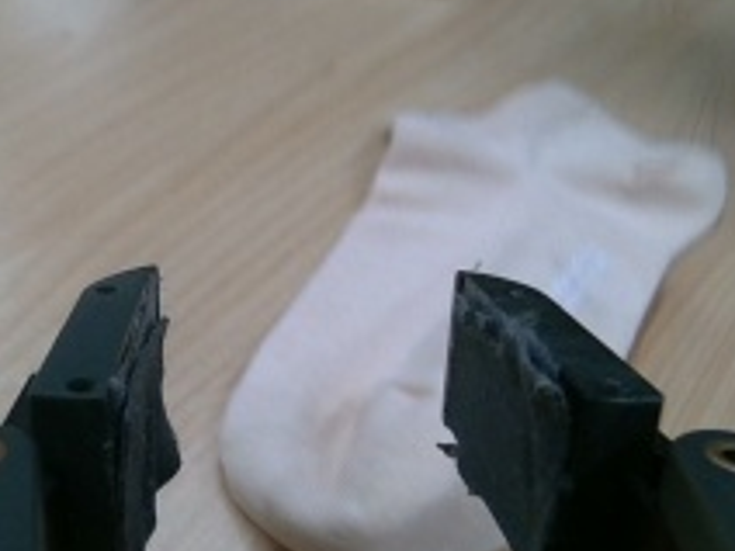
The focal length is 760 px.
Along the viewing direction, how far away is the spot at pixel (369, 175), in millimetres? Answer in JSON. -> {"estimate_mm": 234}
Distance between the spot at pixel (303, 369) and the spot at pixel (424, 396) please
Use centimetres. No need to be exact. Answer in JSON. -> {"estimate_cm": 3}
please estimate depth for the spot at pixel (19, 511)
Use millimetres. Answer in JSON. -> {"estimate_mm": 59}
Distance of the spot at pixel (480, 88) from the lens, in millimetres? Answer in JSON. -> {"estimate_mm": 280}
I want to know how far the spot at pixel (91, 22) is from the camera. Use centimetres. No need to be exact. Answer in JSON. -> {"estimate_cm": 29}
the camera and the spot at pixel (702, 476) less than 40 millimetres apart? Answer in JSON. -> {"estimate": false}
